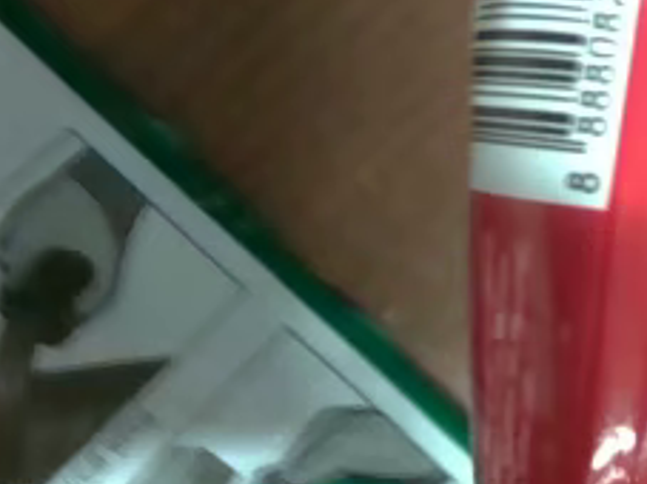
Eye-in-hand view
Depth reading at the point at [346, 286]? 16.5 cm
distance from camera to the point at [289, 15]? 16.6 cm
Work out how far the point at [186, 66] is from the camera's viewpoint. 16.8 cm
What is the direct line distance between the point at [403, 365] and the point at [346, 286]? 1.7 cm
